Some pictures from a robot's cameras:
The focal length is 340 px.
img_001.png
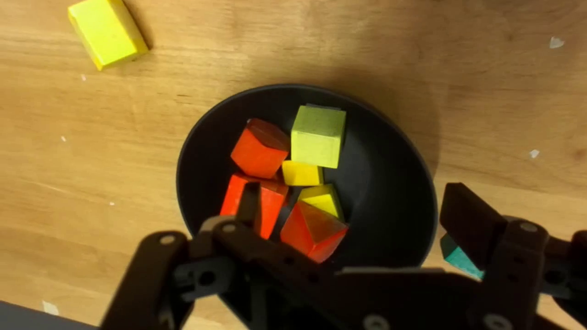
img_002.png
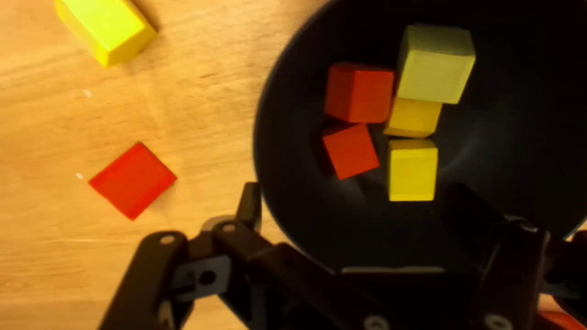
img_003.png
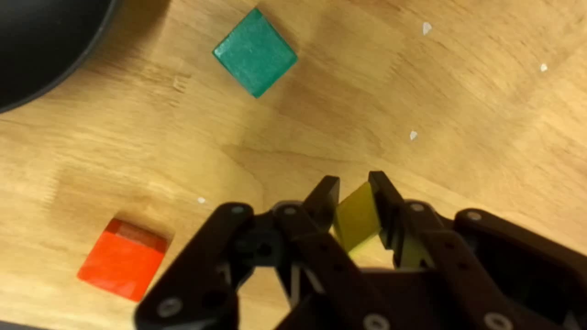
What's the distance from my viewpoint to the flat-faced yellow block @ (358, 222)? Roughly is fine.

From the lens, the flat-faced yellow block @ (358, 222) is about 152 millimeters away.

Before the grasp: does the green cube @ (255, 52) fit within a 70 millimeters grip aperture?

yes

